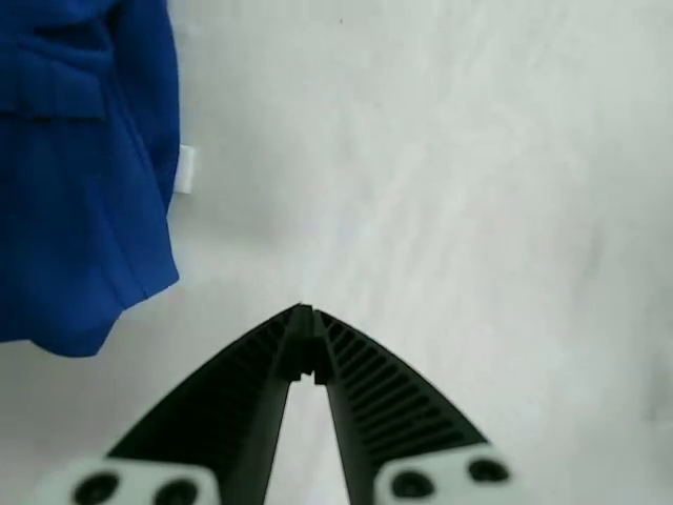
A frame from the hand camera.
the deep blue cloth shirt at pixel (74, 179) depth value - 11.6 centimeters
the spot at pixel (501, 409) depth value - 15.9 centimeters
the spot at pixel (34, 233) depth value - 11.8 centimeters
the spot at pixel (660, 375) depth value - 15.4 centimeters
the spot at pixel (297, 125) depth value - 13.2 centimeters
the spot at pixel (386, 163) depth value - 13.4 centimeters
